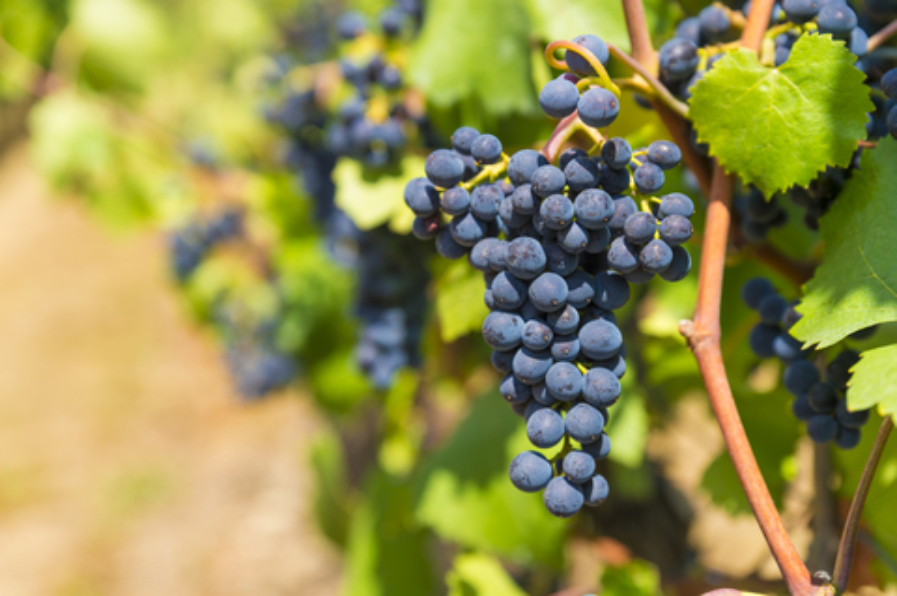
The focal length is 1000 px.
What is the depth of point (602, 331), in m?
0.351
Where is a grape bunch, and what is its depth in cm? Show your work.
Location: (557, 271)
Edges: (565, 514), (576, 40)
Span in pixels = sqrt((576 - 565)^2 + (514 - 40)^2) = 474 px
Physical span ≈ 16.7 cm
Distance from the camera = focal length * physical span / span in pixels = 1000 * 16.7 / 474 = 35.2 cm
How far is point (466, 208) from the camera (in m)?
0.367
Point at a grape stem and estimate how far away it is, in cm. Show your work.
Location: (651, 81)
Edges: (608, 43), (686, 114)
Span in pixels = sqrt((686 - 608)^2 + (114 - 43)^2) = 105 px
Physical span ≈ 4.0 cm
Distance from the camera = focal length * physical span / span in pixels = 1000 * 4.0 / 105 = 38.1 cm
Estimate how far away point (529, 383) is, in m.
0.358
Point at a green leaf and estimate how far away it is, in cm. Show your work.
Location: (783, 113)
Edges: (697, 131), (868, 94)
Span in pixels = sqrt((868 - 697)^2 + (131 - 94)^2) = 175 px
Physical span ≈ 6.3 cm
Distance from the camera = focal length * physical span / span in pixels = 1000 * 6.3 / 175 = 36.0 cm
